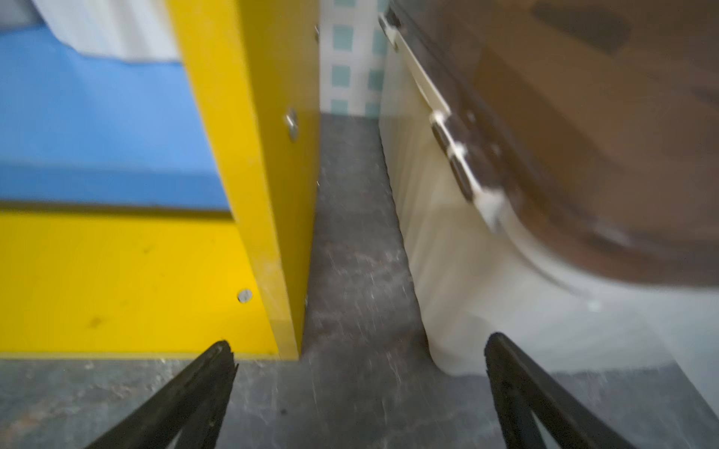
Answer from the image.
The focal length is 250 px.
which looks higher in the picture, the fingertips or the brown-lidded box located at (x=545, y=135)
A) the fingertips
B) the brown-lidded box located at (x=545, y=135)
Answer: B
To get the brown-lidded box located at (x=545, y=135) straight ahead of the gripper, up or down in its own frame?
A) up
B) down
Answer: A
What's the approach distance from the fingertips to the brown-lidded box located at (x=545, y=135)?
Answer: 1.5 cm
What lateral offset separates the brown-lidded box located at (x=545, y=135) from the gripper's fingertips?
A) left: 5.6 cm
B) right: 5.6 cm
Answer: B
